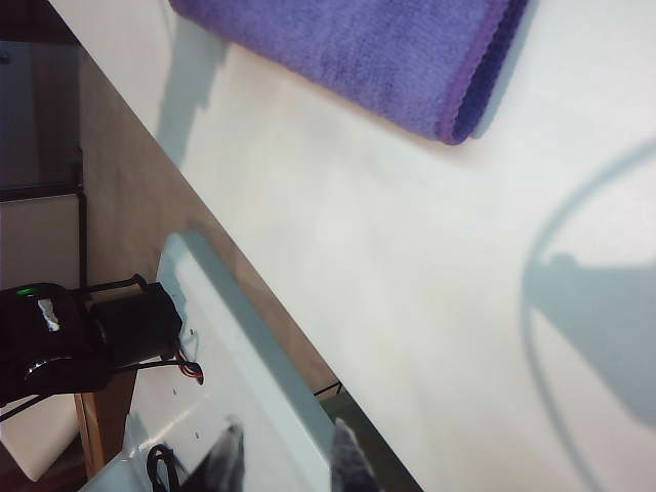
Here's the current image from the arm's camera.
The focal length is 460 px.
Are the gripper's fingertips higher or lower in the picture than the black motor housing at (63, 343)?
lower
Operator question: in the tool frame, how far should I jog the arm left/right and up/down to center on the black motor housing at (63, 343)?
left: 189 millimeters, down: 155 millimeters
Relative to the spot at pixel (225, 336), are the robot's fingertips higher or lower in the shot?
lower
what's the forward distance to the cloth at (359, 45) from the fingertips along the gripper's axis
125 millimeters
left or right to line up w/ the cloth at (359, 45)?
right
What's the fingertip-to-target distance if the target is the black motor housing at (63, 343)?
306 millimeters
